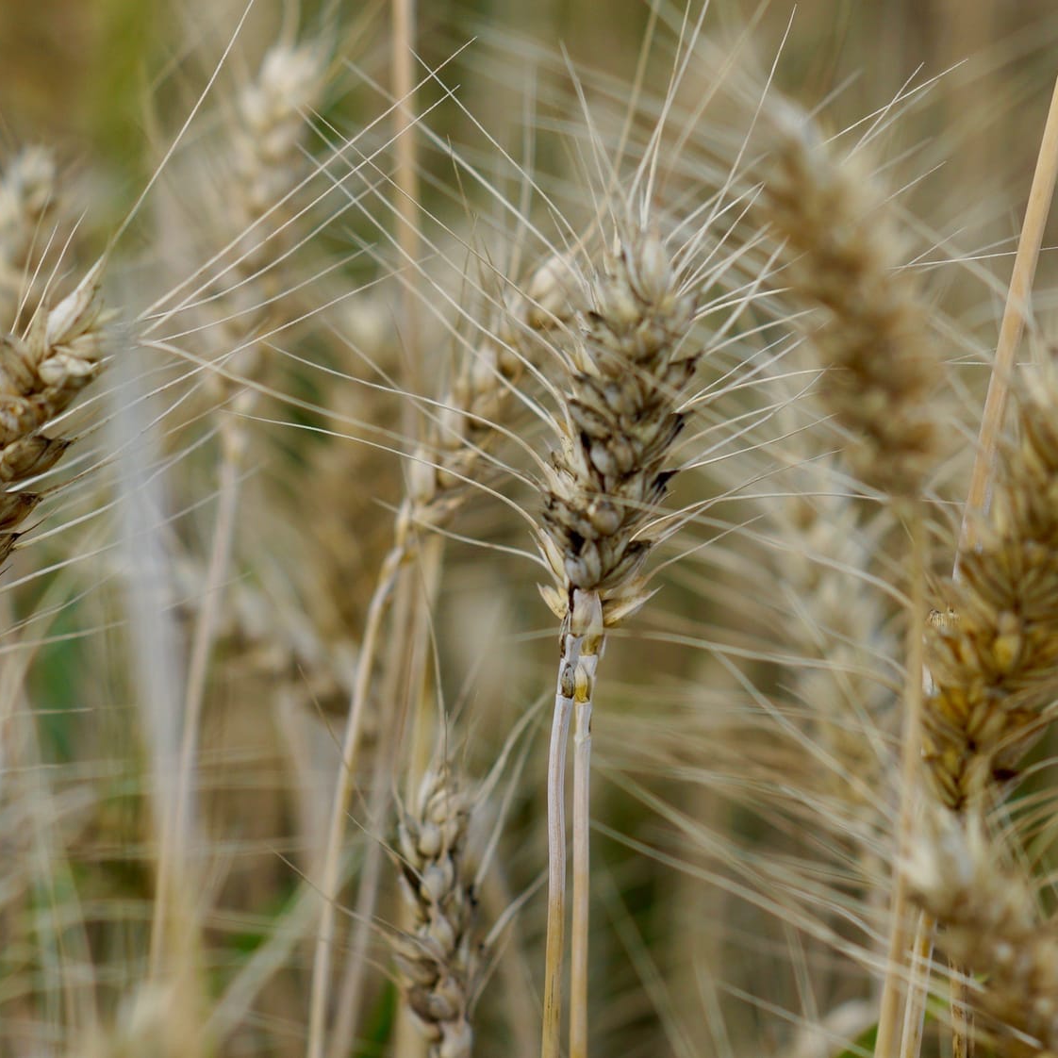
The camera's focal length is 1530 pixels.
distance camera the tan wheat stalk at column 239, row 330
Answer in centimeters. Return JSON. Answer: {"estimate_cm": 33}
